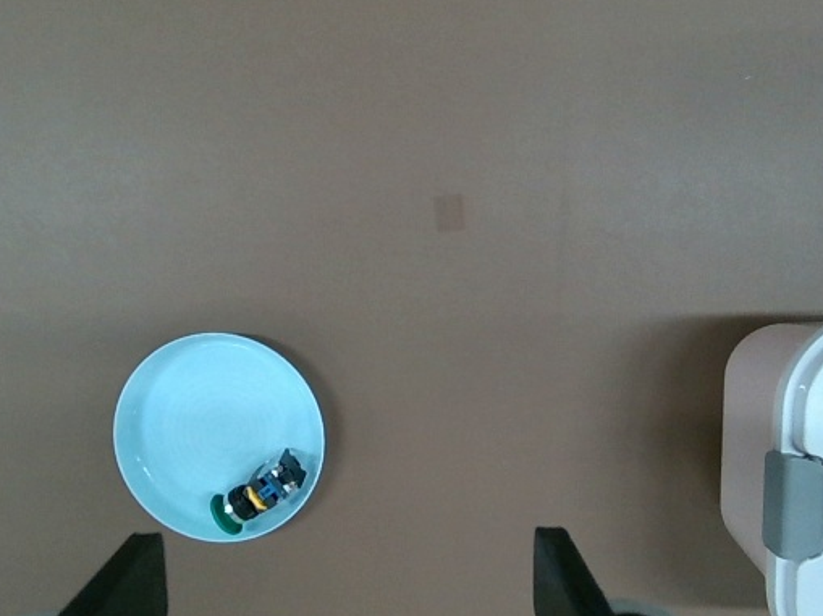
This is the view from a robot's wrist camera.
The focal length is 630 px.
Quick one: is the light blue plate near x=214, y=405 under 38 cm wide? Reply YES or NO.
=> YES
